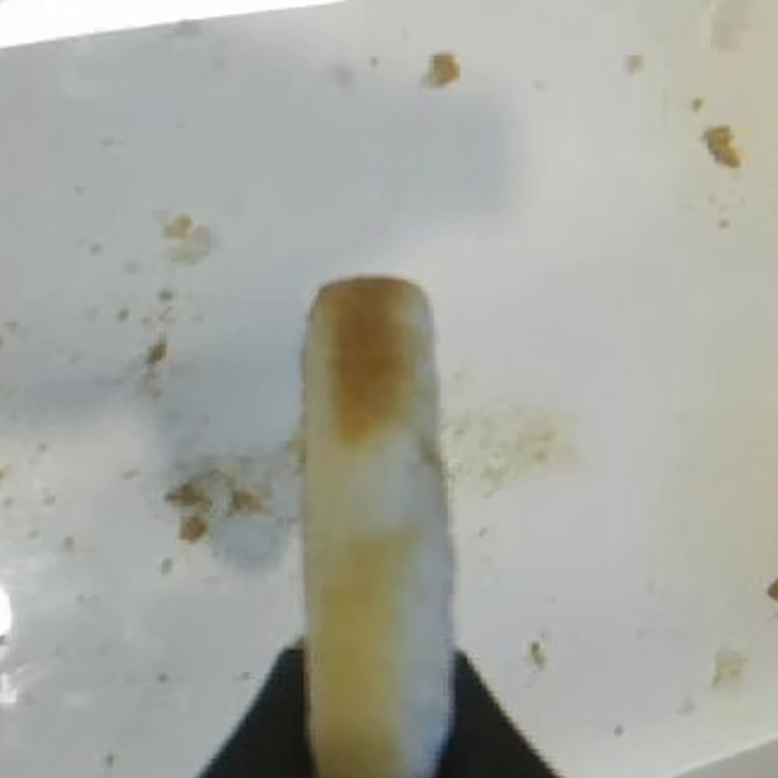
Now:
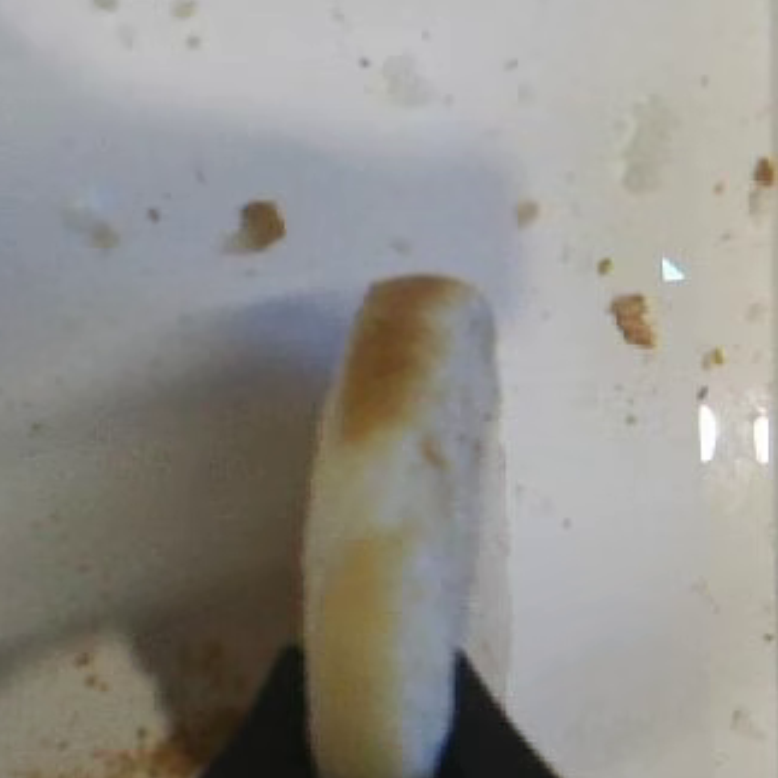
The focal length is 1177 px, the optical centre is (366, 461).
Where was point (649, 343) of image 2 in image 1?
[736, 163]
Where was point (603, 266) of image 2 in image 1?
[696, 104]
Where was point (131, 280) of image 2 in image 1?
[357, 105]
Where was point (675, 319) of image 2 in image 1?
[758, 145]
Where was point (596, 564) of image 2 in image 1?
[697, 333]
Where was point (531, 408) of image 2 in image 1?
[640, 209]
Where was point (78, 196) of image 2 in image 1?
[325, 50]
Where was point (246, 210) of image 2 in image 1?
[432, 60]
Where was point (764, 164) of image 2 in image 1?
out of view
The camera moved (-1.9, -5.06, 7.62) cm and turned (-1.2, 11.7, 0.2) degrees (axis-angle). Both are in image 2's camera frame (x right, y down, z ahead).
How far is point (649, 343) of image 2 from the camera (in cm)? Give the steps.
In image 1: (736, 163)
Lens distortion: small
Corrected for the turn = (736, 163) rotated by (1.2, -11.7, -0.2) degrees = (485, 149)
Shift in y = 149 − 343 = -194 px
Pixels from centre = 149 − 461 = -312 px
Depth = (focal length × move down − pixels from centre × move ahead) ÷ shift = (1177 × (-5.06) − (-312) × 7.62) ÷ (-194) = (-5955.62 − (-2377.44)) ÷ (-194) = -3578.18 ÷ (-194) = 18.4 cm
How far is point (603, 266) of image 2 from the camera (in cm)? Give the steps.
In image 1: (696, 104)
Lens distortion: small
Corrected for the turn = (696, 104) rotated by (1.2, -11.7, -0.2) degrees = (448, 89)
Shift in y = 89 − 266 = -177 px
Pixels from centre = 89 − 461 = -372 px
Depth = (focal length × move down − pixels from centre × move ahead) ÷ shift = (1177 × (-5.06) − (-372) × 7.62) ÷ (-177) = (-5955.62 − (-2834.64)) ÷ (-177) = -3120.98 ÷ (-177) = 17.6 cm
